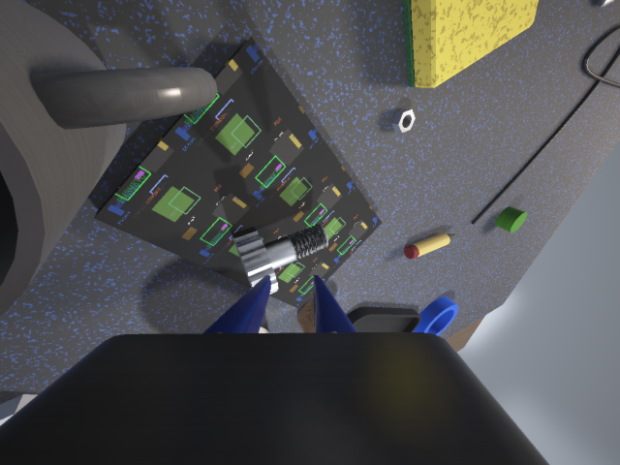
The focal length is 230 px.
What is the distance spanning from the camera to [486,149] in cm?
28.7

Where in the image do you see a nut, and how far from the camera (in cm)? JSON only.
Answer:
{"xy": [406, 122], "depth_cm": 20.3}

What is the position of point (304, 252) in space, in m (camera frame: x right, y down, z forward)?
(-0.004, 0.014, 0.166)

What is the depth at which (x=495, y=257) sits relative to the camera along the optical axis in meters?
0.501

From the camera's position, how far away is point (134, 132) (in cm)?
12.5

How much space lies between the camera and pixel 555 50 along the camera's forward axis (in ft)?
0.838

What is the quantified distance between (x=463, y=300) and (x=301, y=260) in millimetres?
515

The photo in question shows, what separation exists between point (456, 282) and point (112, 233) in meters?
0.536

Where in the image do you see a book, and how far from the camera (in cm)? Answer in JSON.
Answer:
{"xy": [244, 182], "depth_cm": 15.5}

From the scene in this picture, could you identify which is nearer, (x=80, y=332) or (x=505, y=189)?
(x=80, y=332)

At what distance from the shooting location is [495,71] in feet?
0.749

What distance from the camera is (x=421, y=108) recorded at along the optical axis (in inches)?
8.22

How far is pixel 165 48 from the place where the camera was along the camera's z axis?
115 mm

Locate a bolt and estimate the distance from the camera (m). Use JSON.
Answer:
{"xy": [276, 251], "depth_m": 0.157}

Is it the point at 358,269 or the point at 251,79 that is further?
the point at 358,269

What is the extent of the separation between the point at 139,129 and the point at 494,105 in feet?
1.079

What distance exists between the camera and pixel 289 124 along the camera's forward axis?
0.150m

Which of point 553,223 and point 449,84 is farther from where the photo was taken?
point 553,223

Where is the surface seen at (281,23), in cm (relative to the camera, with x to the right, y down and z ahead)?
(-1.6, -11.8, 13.2)

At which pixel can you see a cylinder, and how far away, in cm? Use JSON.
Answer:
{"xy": [511, 219], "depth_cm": 38.8}

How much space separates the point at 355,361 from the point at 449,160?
27.8 centimetres

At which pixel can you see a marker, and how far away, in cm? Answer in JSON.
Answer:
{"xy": [427, 245], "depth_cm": 30.7}
